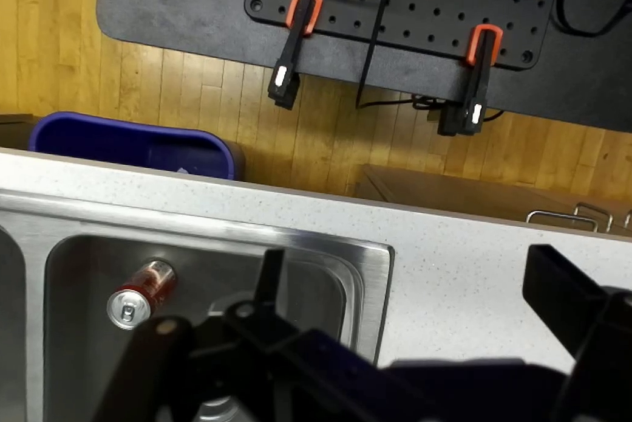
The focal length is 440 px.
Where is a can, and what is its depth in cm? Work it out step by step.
Pixel: (148, 288)
Endpoints: (113, 323), (170, 266)
Apparent span = √((170 − 113)² + (323 − 266)²) = 81 px
Real span ≈ 10.8 cm
Distance = focal length × real span / apparent span = 440 × 10.8 / 81 = 58.7 cm
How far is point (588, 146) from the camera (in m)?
1.359
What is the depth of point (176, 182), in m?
0.497
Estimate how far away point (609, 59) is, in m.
0.468
